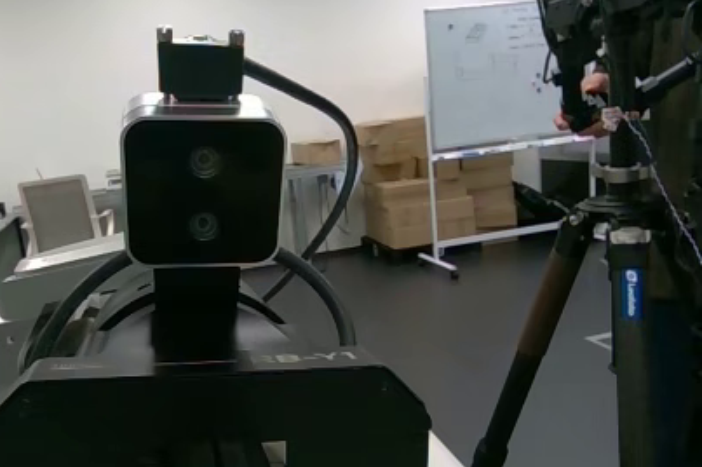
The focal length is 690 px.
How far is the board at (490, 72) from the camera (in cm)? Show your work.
True span ≈ 83.1 cm
Edge pixels: (484, 6), (497, 141)
Apparent span = √((497 - 484)² + (141 - 6)²) = 136 px
Depth = focal length × true span / apparent span = 690 × 83.1 / 136 = 421.6 cm
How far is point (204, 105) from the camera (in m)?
0.18
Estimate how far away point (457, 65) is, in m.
4.25
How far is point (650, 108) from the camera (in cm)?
84.6
